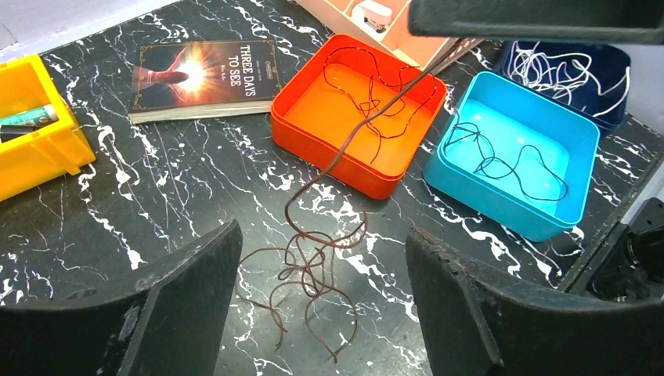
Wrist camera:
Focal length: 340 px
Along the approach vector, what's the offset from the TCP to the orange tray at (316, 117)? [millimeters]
308 mm
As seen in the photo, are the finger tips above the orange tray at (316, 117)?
no
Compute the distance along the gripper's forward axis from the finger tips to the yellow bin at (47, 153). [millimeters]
180 mm
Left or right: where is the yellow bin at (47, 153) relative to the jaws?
left
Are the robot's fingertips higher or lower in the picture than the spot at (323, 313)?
higher
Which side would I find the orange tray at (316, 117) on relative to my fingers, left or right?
left
